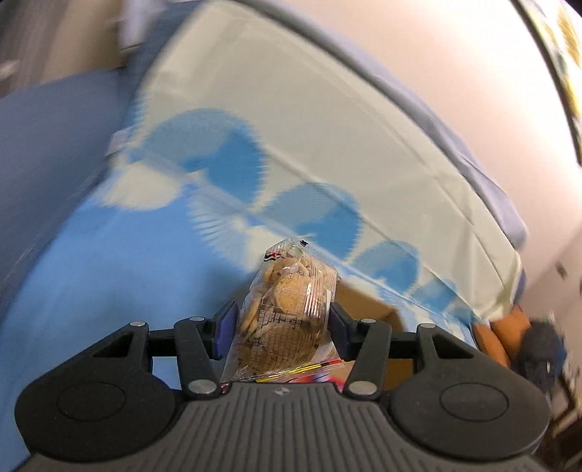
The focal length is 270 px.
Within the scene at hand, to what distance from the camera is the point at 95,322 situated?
0.878ft

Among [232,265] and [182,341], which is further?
[232,265]

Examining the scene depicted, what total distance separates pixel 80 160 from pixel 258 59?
385mm

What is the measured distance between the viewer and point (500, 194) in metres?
0.84

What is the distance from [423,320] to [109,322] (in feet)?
2.96

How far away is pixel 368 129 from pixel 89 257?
2.011ft

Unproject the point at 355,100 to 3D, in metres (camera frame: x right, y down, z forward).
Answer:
(0.147, -0.306, 0.550)

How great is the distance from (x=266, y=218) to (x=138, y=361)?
1.867 ft

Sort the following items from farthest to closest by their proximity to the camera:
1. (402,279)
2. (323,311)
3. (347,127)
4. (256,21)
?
(402,279) > (347,127) > (256,21) > (323,311)

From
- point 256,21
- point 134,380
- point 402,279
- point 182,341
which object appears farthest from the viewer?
point 402,279

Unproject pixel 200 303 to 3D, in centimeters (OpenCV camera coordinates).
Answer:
(-14.2, 10.5, 40.4)

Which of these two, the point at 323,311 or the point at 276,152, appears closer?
the point at 323,311

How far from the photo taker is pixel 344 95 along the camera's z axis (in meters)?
0.54

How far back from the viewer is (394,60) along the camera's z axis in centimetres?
60.7

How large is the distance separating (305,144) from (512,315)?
1417 millimetres

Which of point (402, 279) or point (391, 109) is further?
point (402, 279)

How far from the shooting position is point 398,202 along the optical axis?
0.69m

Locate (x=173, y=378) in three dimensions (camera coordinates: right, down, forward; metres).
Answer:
(-0.144, 0.175, 0.279)

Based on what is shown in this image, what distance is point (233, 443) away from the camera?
0.133 ft

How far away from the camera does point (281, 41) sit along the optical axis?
46.1cm

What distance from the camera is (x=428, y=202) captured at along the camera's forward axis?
71.5 cm

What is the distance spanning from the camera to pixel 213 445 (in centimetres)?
3.9

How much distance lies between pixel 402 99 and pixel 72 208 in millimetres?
736
